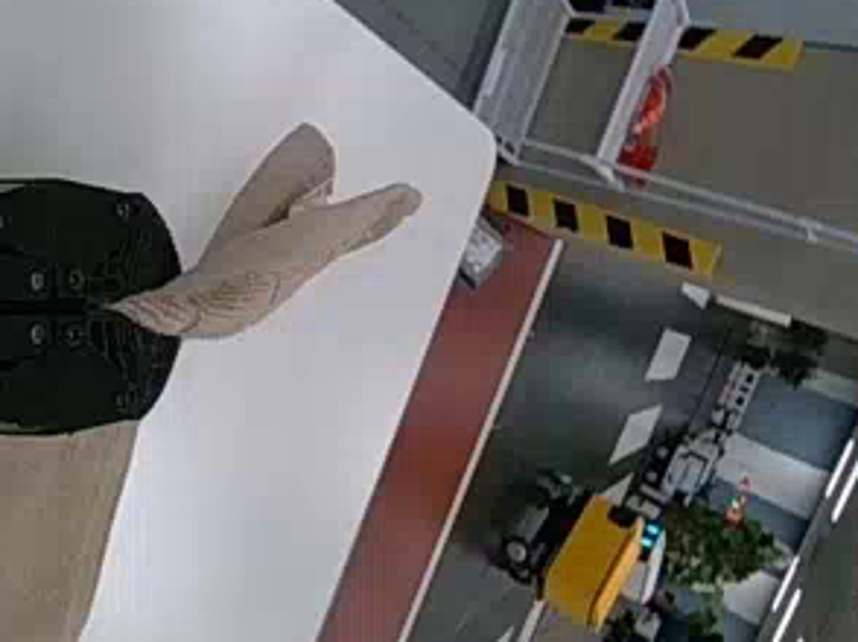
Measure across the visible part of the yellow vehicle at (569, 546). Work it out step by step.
Real size ≈ 79.5 cm
Edges: (523, 520), (626, 580)
Size in pixels = √((626 - 523)² + (580 - 520)²) = 119 px
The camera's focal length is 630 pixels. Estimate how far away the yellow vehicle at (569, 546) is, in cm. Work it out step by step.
Distance = focal length · real size / size in pixels = 630 · 79.5 / 119 = 420.9 cm
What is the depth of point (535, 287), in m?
3.198
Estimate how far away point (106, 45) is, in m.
0.291
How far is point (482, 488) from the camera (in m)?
3.727
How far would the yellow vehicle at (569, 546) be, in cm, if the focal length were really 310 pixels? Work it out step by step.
Distance = focal length · real size / size in pixels = 310 · 79.5 / 119 = 207.1 cm
